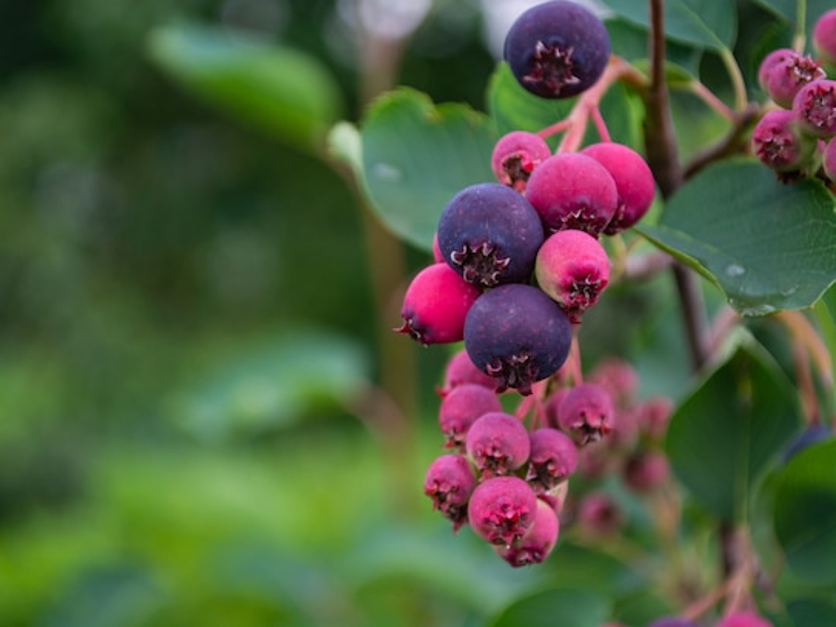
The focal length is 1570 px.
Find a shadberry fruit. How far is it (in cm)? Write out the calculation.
Location: (516, 336)
Edge pixels: (478, 298), (555, 372)
Size in pixels = √((555 − 478)² + (372 − 298)²) = 107 px
Physical size ≈ 1.1 cm
Distance = focal length × physical size ÷ size in pixels = 1570 × 1.1 ÷ 107 = 16.1 cm
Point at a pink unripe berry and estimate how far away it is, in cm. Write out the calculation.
Location: (573, 193)
Edge pixels: (530, 177), (616, 208)
Size in pixels = √((616 − 530)² + (208 − 177)²) = 91 px
Physical size ≈ 1.0 cm
Distance = focal length × physical size ÷ size in pixels = 1570 × 1.0 ÷ 91 = 17.3 cm
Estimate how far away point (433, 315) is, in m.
0.17
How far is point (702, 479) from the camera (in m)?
0.24
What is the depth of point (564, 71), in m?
0.19
